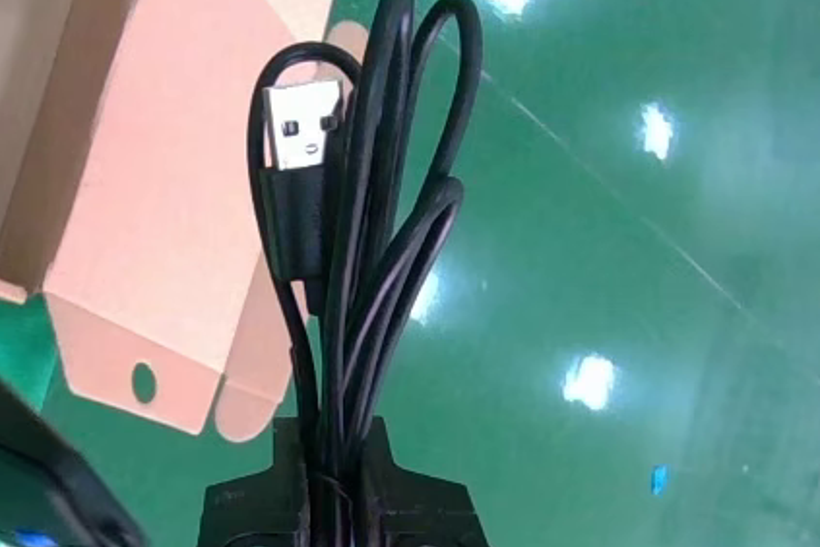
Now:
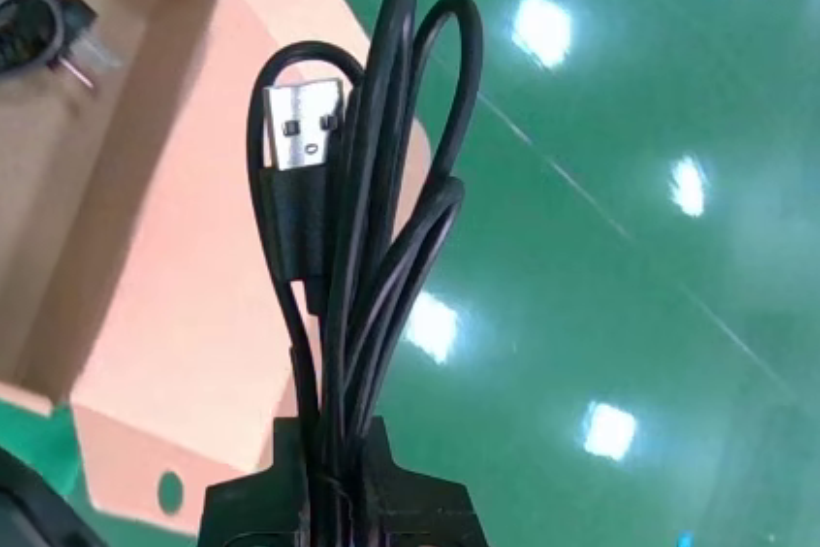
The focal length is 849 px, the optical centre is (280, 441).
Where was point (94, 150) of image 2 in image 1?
[51, 55]
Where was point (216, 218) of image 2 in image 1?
[172, 118]
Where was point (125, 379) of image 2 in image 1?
[94, 269]
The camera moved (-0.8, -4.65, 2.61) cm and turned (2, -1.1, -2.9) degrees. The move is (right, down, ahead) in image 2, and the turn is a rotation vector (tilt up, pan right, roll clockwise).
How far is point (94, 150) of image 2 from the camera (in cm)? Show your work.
Match in image 1: (51, 55)
Lens distortion: small
Without the rotation = (51, 55) rotated by (-2, 1.1, 2.9) degrees = (90, 82)
Disparity in y = 82 - 150 = -68 px
Pixels from centre = 82 - 441 = -359 px
Depth = (focal length × move down - pixels from centre × move ahead) / disparity = (849 × (-4.65) - (-359) × 2.61) / (-68) = (-3947.85 - (-936.99)) / (-68) = -3010.86 / (-68) = 44.3 cm
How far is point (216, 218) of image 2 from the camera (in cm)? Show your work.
Match in image 1: (172, 118)
Lens distortion: small
Without the rotation = (172, 118) rotated by (-2, 1.1, 2.9) degrees = (205, 148)
Disparity in y = 148 - 218 = -70 px
Pixels from centre = 148 - 441 = -293 px
Depth = (focal length × move down - pixels from centre × move ahead) / disparity = (849 × (-4.65) - (-293) × 2.61) / (-70) = (-3947.85 - (-764.73)) / (-70) = -3183.12 / (-70) = 45.5 cm
